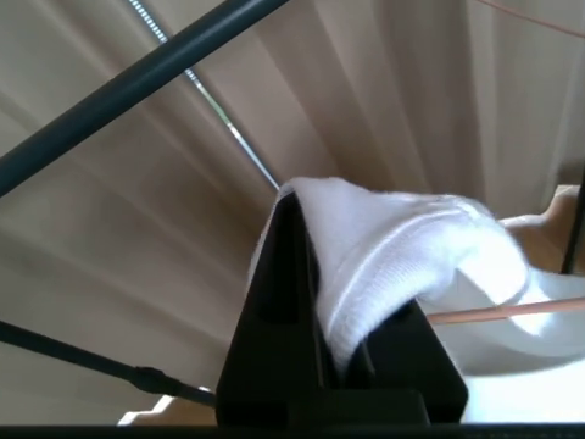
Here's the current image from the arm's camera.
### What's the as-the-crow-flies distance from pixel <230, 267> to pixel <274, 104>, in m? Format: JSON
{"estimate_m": 0.413}

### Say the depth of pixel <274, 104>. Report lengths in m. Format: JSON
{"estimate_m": 0.649}

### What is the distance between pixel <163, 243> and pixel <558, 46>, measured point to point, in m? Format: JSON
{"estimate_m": 0.827}

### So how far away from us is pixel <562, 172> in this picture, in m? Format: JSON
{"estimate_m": 1.012}

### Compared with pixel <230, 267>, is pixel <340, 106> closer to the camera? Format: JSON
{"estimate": true}

